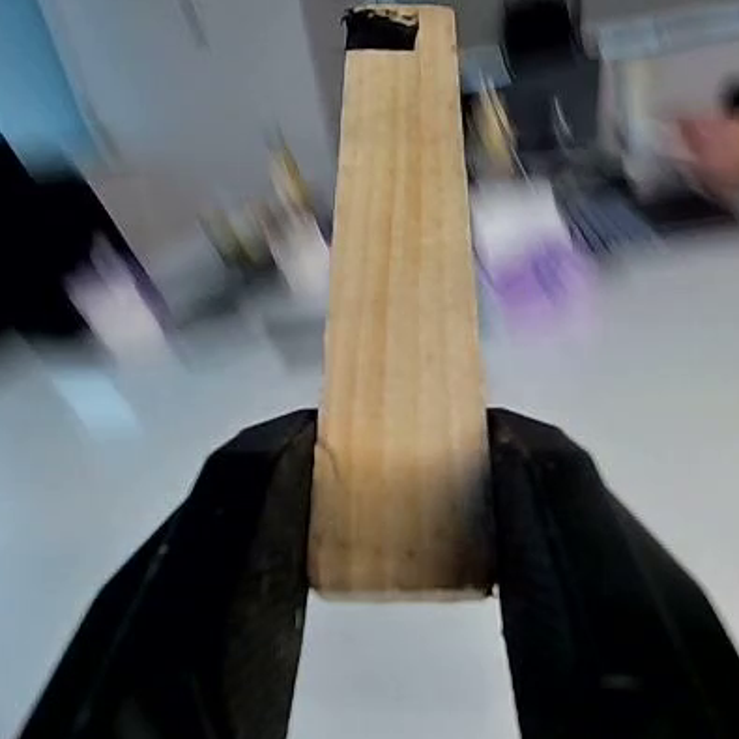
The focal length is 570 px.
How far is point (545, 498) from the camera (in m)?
0.07
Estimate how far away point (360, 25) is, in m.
0.15
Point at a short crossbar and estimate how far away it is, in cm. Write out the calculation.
Pixel: (399, 247)
Endpoints: (330, 302), (476, 302)
Span in pixels = 476 - 330 = 146 px
Real span: about 2.8 cm
Distance from the camera = focal length * real span / span in pixels = 570 * 2.8 / 146 = 10.9 cm
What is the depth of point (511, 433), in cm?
8.2
